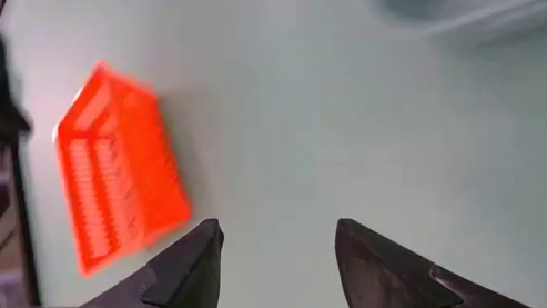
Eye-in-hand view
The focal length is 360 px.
the orange basket at <129, 145> L/R of the gripper: Left.
forward gap from fingertips along the approach axis to the orange basket at <129, 145>: 171 millimeters.
